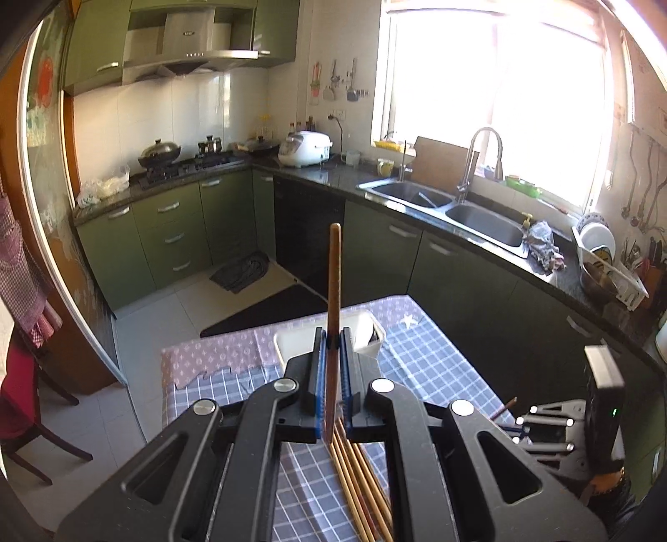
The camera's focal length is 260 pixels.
Query: Q: distance between pixel (292, 109) and pixel (200, 269), in feet? Round it. Write numbers in words.
Result: Five feet.
Query: Estimate depth: pixel (361, 201). Answer in feet. Round it. Write numbers in words.
Result: Four feet.
Query: How far off is pixel (165, 83) from whoever took this picture, in feet? Round it. Write numbers in words.
Result: Four feet.
Query: Please verify whether the lens is less than 2.3 feet from pixel (225, 401). True or false?
Result: True.
